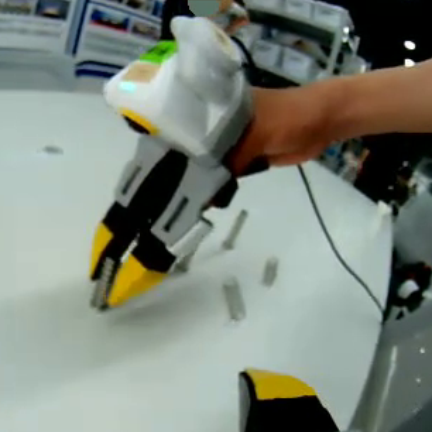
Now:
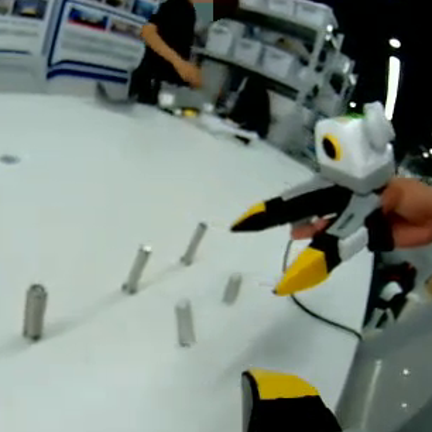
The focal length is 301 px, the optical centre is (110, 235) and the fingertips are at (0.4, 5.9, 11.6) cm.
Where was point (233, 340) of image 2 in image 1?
[275, 317]
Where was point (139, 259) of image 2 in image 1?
[186, 242]
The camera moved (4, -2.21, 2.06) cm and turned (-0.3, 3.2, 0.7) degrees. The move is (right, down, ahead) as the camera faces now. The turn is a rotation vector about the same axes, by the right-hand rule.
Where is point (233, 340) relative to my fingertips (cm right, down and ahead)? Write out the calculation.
In image 1: (275, 317)
Lens distortion: noticeable, but triangulation still works here
Corrected for the turn = (275, 317) rotated by (0.3, -3.2, -0.7) degrees = (254, 311)
Shift in y = 311 - 340 = -29 px
Pixels from centre = 311 - 235 = 76 px
Depth = (focal length * move down - pixels from centre * move ahead) / shift = (301 * (-2.21) - 76 * 2.06) / (-29) = (-665.21 - 156.56) / (-29) = -821.77 / (-29) = 28.3 cm
Right of the camera: about 12.9 cm
Down from the camera: about 11.1 cm
Offset = (right, down, depth) - fingertips = (12.9, 11.1, 28.3) - (0.4, 5.9, 11.6) = (12.5, 5.2, 16.7) cm
Would closing now pinch that exact spot? no
